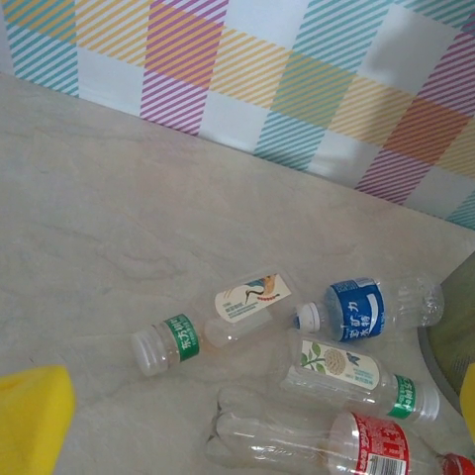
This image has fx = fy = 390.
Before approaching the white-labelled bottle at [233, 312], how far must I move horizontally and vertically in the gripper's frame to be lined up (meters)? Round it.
0.03 meters left, then 0.14 meters down
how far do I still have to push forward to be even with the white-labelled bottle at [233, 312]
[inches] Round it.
approx. 9 inches
